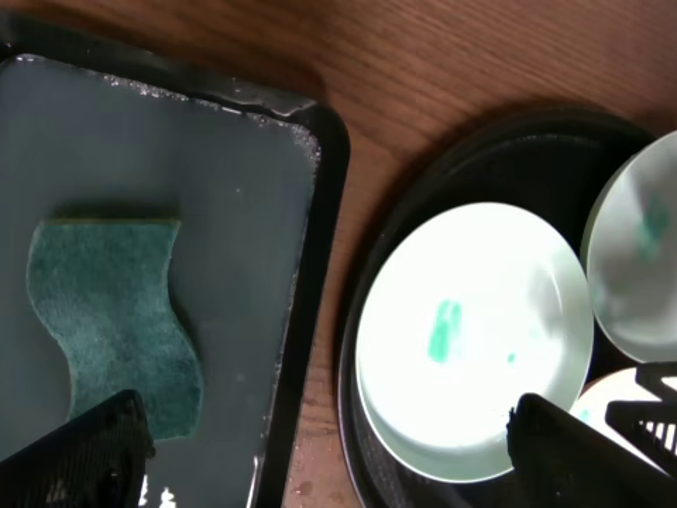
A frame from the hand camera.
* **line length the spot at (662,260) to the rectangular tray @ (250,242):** 32.1 centimetres
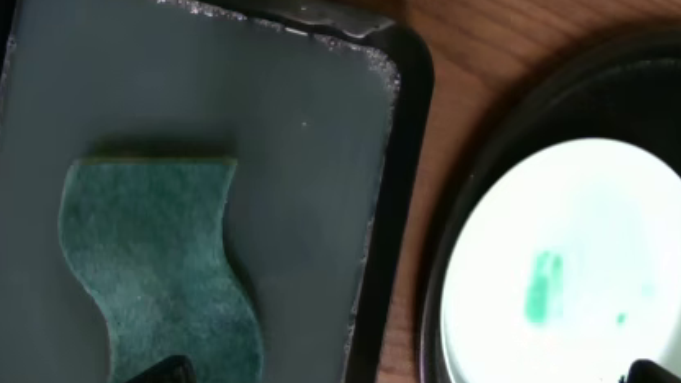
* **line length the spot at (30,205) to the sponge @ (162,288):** 6.9 centimetres
